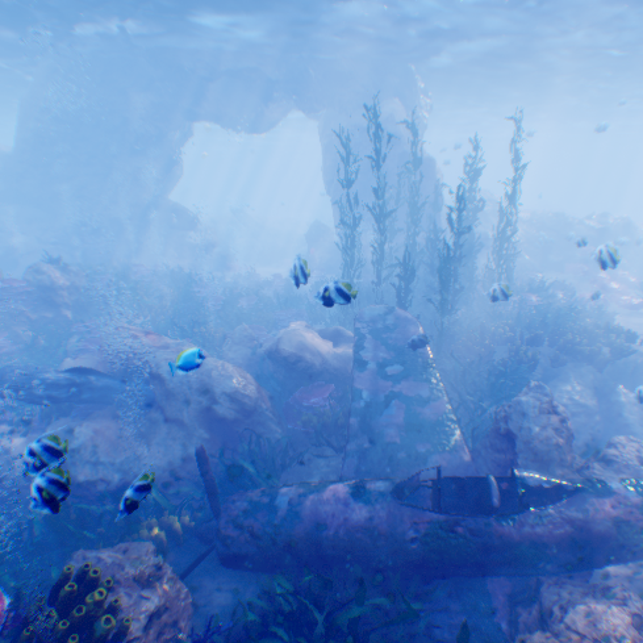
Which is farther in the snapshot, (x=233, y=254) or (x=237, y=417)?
(x=233, y=254)

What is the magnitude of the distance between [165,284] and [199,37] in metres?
12.0

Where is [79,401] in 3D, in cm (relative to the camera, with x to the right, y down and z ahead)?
(-608, 206, 1088)

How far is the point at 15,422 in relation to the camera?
11765 millimetres

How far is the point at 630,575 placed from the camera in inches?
235

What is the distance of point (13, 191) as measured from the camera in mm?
28243

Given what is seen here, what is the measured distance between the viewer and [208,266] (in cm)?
2977

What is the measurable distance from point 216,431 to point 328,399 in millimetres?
2956

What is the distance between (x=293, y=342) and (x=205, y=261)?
21.4 metres

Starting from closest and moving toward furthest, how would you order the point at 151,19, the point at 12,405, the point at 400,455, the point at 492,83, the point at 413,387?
the point at 400,455, the point at 413,387, the point at 12,405, the point at 151,19, the point at 492,83

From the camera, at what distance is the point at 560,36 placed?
2025 centimetres

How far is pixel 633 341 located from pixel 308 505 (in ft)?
47.2

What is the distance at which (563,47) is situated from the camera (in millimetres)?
21956

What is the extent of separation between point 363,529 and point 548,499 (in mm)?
2894

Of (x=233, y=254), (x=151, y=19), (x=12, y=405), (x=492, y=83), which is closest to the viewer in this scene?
(x=12, y=405)

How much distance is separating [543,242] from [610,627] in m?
24.1

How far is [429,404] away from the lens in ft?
30.8

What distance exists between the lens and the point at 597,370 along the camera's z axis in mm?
13098

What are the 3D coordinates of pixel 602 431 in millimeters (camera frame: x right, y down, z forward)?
(9008, 3559, 12877)

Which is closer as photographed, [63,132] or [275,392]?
[275,392]

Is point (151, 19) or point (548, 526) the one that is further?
point (151, 19)

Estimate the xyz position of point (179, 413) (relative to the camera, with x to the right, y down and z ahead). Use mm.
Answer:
(-3329, 2206, 10041)

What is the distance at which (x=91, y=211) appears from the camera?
27976mm
